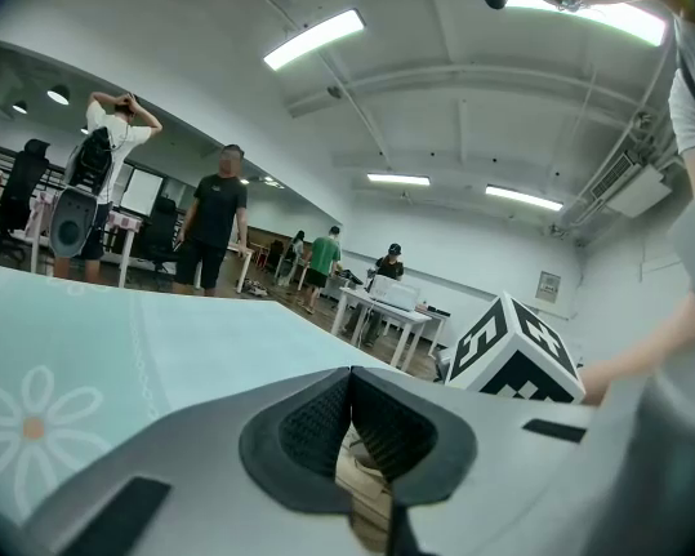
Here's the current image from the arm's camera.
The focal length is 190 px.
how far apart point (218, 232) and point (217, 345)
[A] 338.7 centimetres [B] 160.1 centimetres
B
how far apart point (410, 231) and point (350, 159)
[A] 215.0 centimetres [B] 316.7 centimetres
A
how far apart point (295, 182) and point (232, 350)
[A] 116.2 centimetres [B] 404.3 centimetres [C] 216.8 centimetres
B
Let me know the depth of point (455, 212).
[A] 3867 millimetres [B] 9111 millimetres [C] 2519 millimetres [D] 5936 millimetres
A
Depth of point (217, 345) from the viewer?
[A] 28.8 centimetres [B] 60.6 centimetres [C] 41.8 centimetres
A
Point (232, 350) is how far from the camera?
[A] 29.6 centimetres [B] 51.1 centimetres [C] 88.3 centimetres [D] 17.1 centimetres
A
